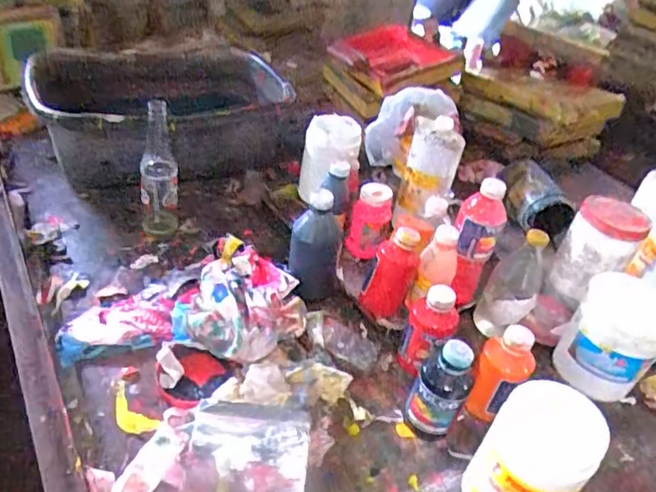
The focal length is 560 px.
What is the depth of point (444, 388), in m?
0.622
